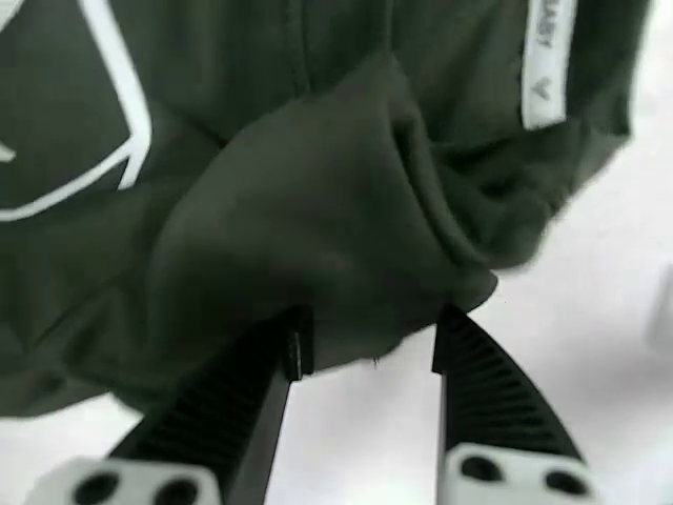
Prompt: checking depth order, pixel (x=580, y=366) or pixel (x=175, y=421) nearer the camera? Format: JSON
Response: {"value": "pixel (x=175, y=421)"}

Prompt: In this picture, how far from the camera is pixel (x=296, y=53) (meters)? Format: JSON
Response: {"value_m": 0.127}

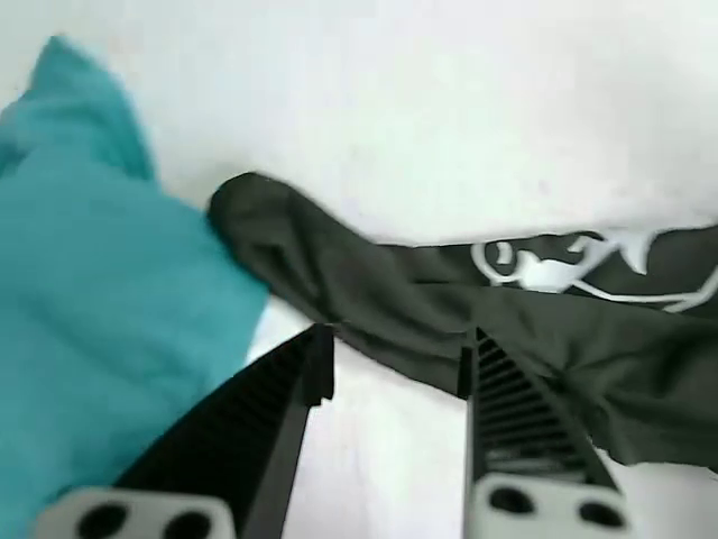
Prompt: checking depth order, pixel (x=695, y=522) or the teal shirt at (x=102, y=304) nearer the camera? Format: JSON
Response: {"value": "teal shirt at (x=102, y=304)"}

Prompt: In this picture, how far from the camera is pixel (x=110, y=362) (meters)? Format: JSON
Response: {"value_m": 0.210}

